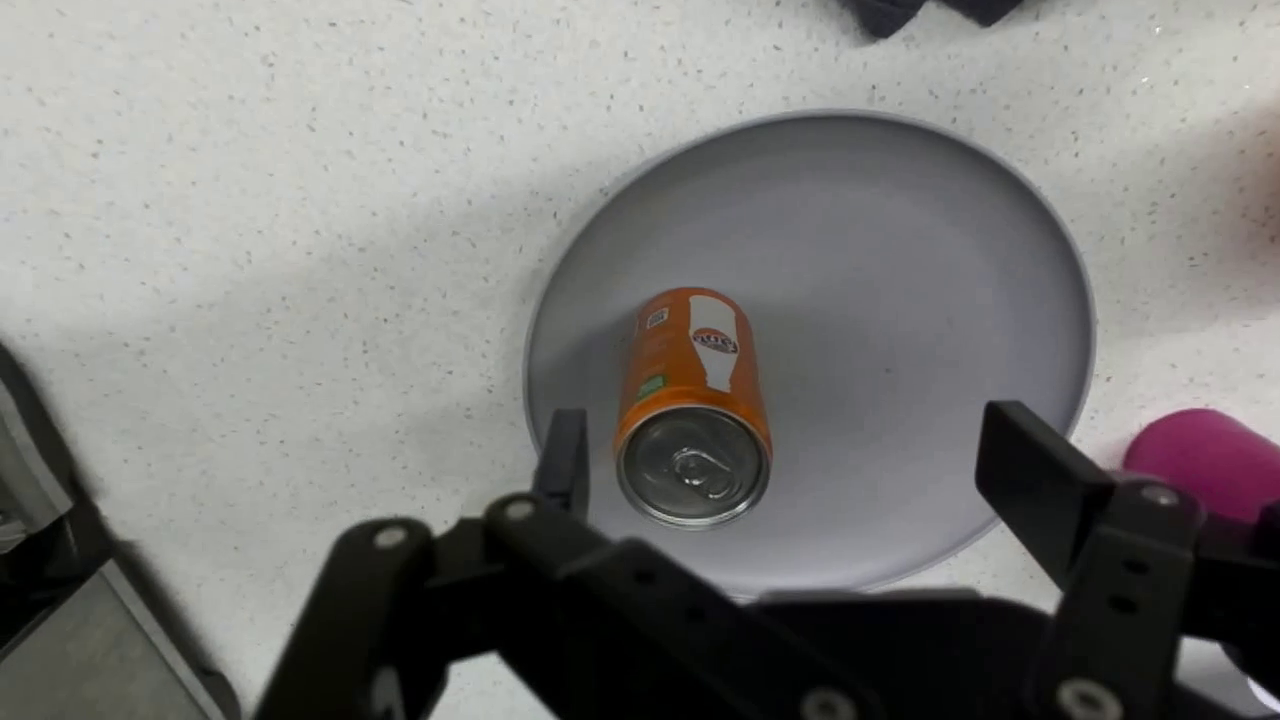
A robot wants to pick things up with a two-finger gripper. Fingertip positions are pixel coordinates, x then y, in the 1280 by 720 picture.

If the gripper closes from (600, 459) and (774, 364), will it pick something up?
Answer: Yes

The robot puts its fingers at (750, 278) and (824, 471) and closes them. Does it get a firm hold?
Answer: No

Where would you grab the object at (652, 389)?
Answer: [[589, 427], [793, 417]]

